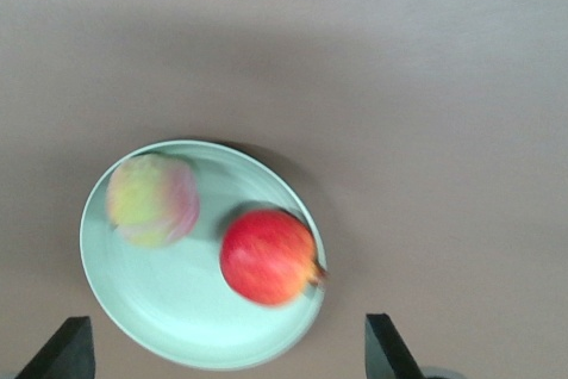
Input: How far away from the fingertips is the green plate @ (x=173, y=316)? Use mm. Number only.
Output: 318
